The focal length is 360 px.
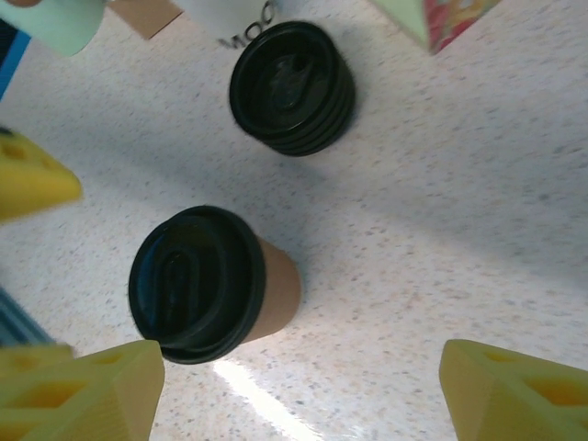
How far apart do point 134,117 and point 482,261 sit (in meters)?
0.376

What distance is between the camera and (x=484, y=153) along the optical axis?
239 millimetres

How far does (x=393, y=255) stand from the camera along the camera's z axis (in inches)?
9.82

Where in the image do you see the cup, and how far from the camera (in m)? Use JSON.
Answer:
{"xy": [209, 281], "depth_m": 0.185}

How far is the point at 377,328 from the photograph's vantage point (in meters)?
0.243

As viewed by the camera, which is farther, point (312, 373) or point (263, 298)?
point (312, 373)

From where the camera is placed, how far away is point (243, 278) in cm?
18.3

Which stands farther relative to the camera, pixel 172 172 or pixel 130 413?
pixel 172 172

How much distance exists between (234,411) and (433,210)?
0.684ft

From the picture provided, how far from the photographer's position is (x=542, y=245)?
21.4cm

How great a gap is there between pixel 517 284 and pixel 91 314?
374mm

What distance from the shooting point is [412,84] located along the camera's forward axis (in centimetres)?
27.2

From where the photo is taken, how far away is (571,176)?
0.707 ft

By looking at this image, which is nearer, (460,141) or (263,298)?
(263,298)

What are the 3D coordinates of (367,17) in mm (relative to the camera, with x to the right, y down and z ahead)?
(61, -175, 302)

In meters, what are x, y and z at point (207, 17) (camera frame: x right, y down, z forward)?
(-0.073, -0.172, 0.297)

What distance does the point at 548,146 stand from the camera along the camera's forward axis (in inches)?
8.82

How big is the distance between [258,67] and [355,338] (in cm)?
21.4
